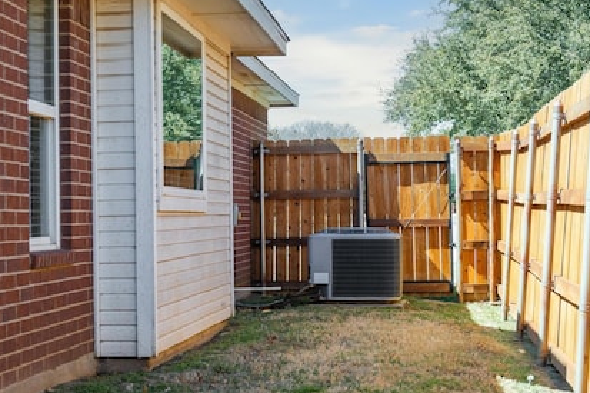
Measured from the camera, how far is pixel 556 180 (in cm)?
656

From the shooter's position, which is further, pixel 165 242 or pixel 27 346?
pixel 165 242

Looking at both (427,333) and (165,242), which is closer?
(165,242)

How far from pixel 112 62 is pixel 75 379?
7.50ft

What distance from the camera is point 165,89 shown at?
7.53 meters

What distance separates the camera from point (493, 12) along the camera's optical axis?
23543 millimetres

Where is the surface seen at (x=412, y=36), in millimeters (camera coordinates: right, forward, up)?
(3467, 28458, 4751)

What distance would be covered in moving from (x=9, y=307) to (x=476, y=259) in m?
7.74

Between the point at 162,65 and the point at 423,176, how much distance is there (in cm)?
617

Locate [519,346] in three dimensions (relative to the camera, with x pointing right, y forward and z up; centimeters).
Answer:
(191, 814, -128)

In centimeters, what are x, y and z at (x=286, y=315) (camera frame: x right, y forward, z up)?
(-9, 1038, -131)

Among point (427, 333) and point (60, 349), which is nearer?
point (60, 349)

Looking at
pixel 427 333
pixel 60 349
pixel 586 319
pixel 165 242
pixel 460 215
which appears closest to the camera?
pixel 586 319

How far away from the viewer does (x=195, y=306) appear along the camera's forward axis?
822 cm

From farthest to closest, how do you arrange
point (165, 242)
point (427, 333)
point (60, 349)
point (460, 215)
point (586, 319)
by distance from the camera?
point (460, 215), point (427, 333), point (165, 242), point (60, 349), point (586, 319)

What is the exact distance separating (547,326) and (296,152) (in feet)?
21.2

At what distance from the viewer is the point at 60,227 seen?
6.19 m

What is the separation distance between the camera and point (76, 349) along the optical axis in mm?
6336

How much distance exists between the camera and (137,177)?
22.2 ft

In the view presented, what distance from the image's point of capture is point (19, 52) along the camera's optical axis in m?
5.45

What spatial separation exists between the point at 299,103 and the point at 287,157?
8.63 feet

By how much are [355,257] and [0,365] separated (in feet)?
21.3

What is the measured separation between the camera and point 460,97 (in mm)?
23861
